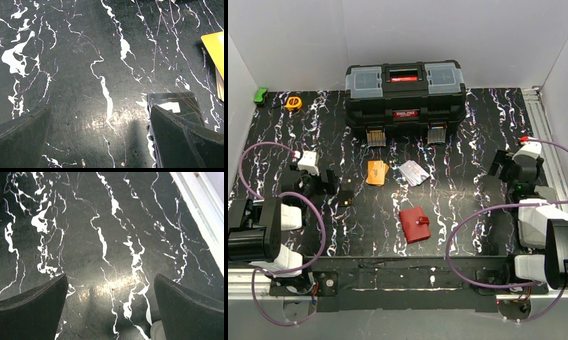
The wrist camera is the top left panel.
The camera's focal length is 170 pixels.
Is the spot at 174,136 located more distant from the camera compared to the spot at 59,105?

Nope.

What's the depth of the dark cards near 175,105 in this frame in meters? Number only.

0.184

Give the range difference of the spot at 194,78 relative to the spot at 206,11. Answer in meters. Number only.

-0.041

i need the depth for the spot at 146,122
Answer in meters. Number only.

0.176

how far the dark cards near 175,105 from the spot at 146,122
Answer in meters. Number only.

0.038

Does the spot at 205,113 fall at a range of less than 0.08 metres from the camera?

Nope.

